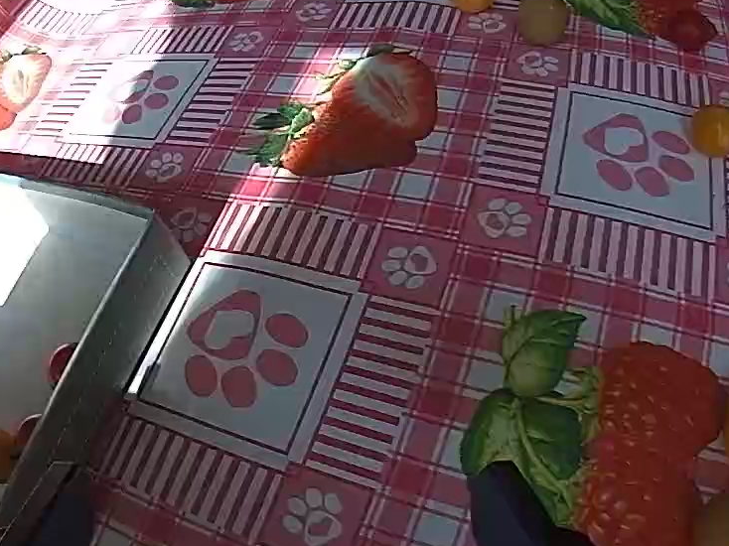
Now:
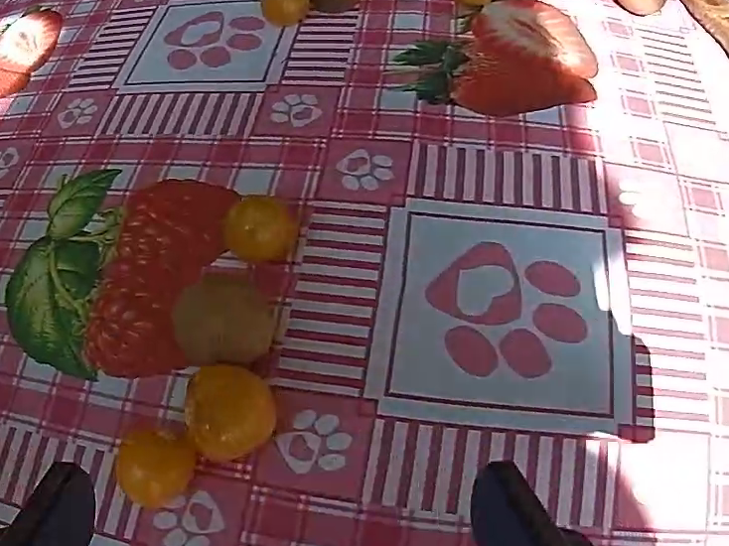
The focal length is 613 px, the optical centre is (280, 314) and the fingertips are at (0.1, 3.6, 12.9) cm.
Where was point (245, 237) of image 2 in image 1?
out of view
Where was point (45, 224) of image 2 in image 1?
[500, 371]
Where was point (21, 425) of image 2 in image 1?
out of view
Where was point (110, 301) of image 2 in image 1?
[599, 486]
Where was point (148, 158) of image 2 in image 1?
[613, 307]
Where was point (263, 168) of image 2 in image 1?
out of view
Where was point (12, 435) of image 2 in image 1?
out of view
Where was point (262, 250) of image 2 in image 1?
out of view
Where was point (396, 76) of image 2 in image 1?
out of view
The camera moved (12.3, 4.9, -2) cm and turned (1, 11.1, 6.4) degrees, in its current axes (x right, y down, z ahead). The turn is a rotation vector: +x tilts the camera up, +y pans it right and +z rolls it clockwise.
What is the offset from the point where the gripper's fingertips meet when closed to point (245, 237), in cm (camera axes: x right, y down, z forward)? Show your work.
Same point in image 1: out of view, so can't triangulate
Depth by eye ≈ 17.9 cm
Right of the camera = (x - centre x) × depth / focal length = (245 - 280) × 17.9 / 613 = -1.0 cm
Down from the camera = (y - centre y) × depth / focal length = (237 - 314) × 17.9 / 613 = -2.2 cm
From the fingertips = (right, down, depth) - fingertips = (-1.0, -2.2, 17.9) - (0.1, 3.6, 12.9) = (-1.1, -5.8, 5.0) cm
Between the fingers? no
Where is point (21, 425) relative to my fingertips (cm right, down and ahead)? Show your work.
Same point in image 1: out of view, so can't triangulate
Depth by eye ≈ 17.8 cm
Right of the camera ≈ -8.1 cm
Down from the camera ≈ 3.5 cm
From the fingertips = (right, down, depth) - fingertips = (-8.1, 3.5, 17.8) - (0.1, 3.6, 12.9) = (-8.2, -0.1, 4.9) cm
Between the fingers? no
